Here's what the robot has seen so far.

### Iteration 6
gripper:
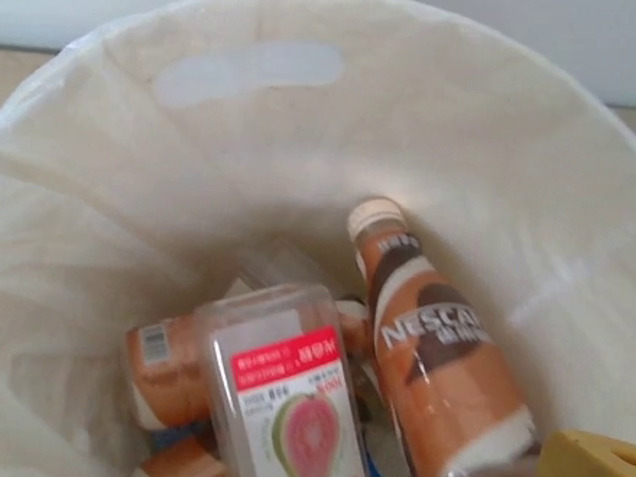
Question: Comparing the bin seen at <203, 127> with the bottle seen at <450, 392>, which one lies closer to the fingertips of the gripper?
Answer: bottle


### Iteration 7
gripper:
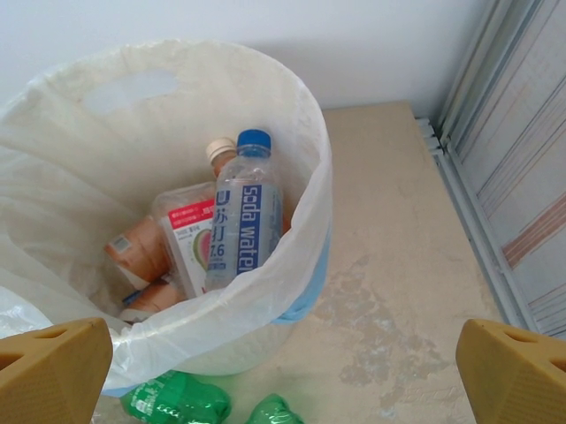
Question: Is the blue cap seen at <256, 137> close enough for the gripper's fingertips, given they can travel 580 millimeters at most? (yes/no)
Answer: yes

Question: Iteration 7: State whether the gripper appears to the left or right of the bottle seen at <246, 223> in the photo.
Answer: right

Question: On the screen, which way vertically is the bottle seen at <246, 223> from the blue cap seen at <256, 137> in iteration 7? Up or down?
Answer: down

